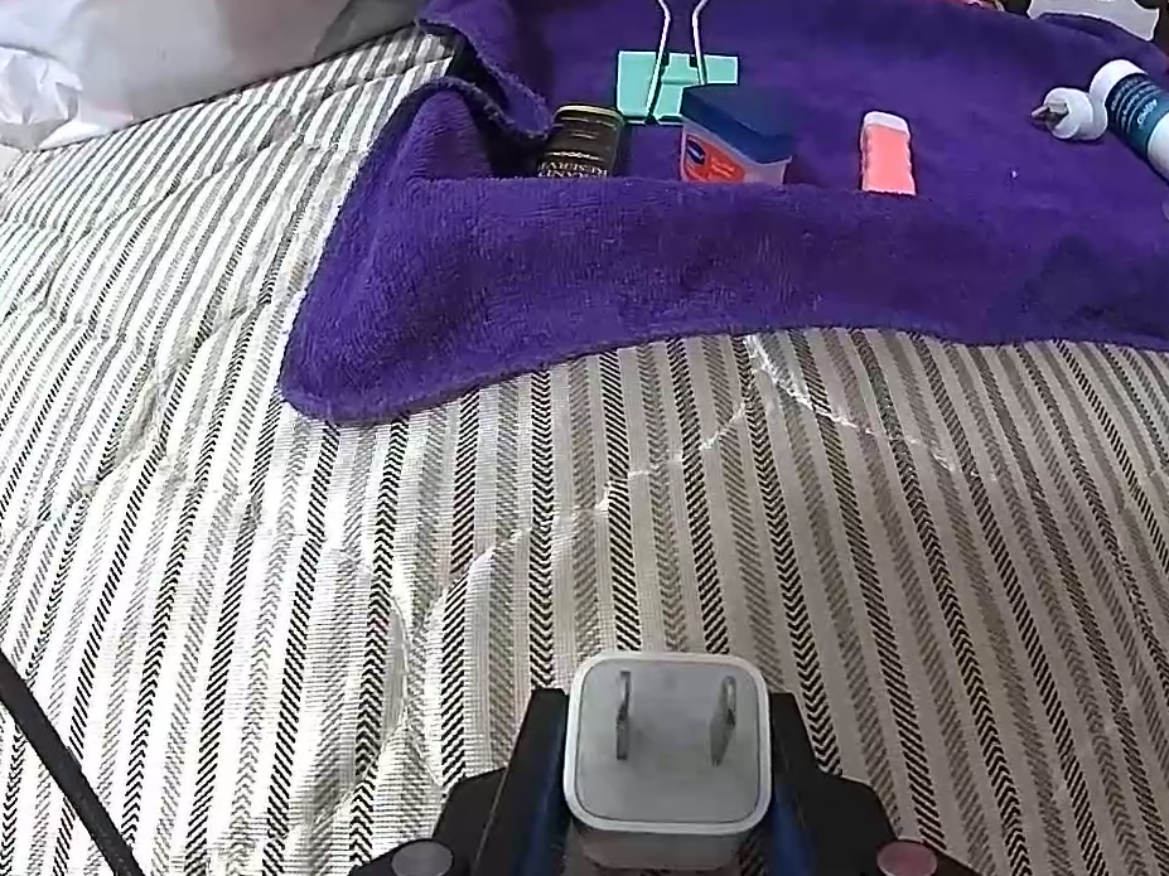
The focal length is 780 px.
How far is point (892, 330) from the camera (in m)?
0.188
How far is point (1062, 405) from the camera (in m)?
0.179
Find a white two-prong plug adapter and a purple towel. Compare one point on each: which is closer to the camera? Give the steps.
White two-prong plug adapter: at (668, 758), depth ~ 9.7 cm
Purple towel: at (802, 248), depth ~ 16.8 cm
Compare the depths: 9.7 < 16.8
Answer: white two-prong plug adapter
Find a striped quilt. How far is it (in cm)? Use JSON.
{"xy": [450, 552], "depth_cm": 14.6}
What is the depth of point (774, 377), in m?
0.177
